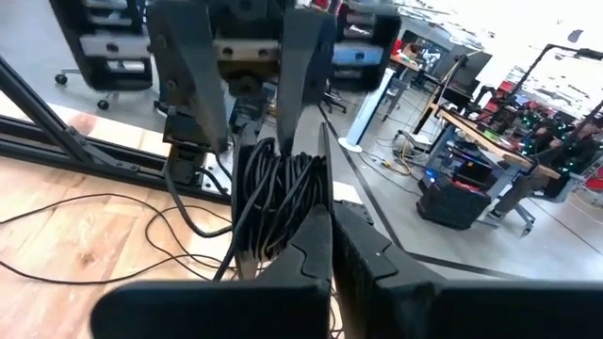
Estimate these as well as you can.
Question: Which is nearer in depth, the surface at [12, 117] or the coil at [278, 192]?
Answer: the coil at [278, 192]

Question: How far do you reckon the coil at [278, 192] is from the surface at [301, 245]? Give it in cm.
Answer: 5.4 cm

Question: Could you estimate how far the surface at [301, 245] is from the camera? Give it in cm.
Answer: 7.2 cm

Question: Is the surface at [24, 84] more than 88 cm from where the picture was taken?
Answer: no

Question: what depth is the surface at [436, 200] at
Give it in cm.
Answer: 262.7 cm

